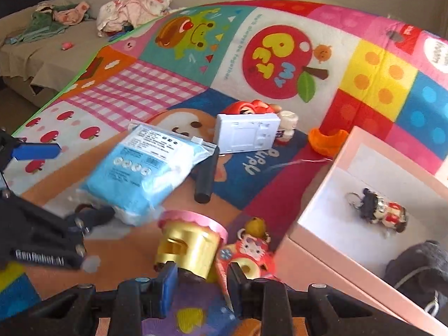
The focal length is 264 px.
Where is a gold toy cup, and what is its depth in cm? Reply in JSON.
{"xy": [189, 246], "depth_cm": 18.3}
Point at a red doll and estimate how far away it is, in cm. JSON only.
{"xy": [247, 109], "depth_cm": 30.7}
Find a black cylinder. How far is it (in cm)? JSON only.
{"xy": [207, 179], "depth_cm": 26.7}
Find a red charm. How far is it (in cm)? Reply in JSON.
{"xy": [247, 255], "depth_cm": 20.0}
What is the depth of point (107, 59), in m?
0.512
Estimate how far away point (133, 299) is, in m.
0.077
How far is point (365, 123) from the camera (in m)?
0.318
